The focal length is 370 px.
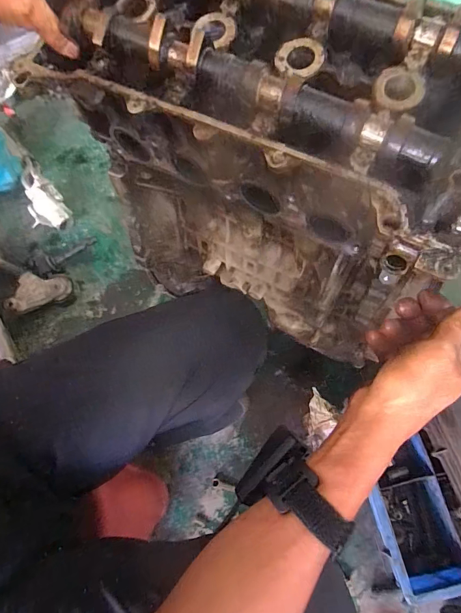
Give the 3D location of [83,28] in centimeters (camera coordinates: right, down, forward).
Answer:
(-12.6, -23.6, 35.9)

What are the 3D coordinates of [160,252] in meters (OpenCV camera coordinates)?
(-0.119, -0.086, 0.662)

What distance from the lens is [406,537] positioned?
1.844ft

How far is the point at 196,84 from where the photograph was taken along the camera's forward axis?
338 millimetres

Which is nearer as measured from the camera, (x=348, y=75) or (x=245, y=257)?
(x=348, y=75)

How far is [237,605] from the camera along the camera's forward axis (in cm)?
19.5

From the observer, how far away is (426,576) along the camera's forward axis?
511 mm

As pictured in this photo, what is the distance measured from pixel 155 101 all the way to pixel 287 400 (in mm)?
531

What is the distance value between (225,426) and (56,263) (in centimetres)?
54.5

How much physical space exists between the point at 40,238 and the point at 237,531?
893 millimetres

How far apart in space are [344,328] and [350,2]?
0.39 metres

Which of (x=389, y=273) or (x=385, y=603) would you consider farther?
(x=385, y=603)

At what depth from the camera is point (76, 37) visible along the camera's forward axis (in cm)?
36.5

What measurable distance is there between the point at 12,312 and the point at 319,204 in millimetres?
717

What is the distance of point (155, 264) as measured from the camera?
68.1cm

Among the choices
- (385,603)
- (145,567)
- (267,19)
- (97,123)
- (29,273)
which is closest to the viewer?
(145,567)

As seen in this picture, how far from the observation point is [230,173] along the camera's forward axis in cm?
39.7

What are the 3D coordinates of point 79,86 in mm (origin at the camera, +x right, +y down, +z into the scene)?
(-140, -201, 382)

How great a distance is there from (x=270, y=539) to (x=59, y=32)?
44.7cm

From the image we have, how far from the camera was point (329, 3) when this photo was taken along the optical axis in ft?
1.11

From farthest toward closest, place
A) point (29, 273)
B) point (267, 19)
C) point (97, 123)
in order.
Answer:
point (29, 273) > point (97, 123) > point (267, 19)

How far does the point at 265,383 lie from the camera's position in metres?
0.72

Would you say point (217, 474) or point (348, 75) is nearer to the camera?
point (348, 75)
